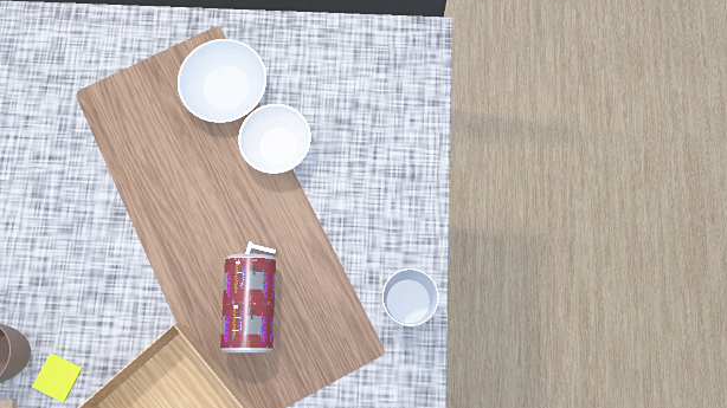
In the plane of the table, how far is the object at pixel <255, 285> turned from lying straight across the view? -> approx. 90°
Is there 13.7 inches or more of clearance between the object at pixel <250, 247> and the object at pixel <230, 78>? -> nope
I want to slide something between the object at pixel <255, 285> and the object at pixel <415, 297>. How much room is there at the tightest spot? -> approx. 5.5 inches
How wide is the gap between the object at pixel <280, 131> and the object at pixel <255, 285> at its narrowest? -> approx. 4.4 inches
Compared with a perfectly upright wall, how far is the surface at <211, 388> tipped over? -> approx. 90°
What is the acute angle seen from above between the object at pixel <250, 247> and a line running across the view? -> approx. 14°
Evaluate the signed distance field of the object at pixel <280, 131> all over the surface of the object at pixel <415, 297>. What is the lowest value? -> approx. 7.8 inches
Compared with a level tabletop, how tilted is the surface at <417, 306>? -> approx. 0°
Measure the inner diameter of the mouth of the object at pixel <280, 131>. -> approx. 3.6 inches
